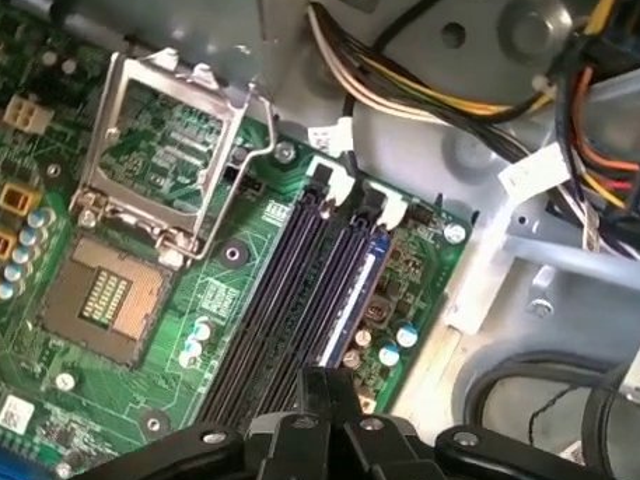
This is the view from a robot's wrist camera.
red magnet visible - False.
range to the spot at [11, 475] - 8.0 inches.
open processor socket position in the image - [119, 298]
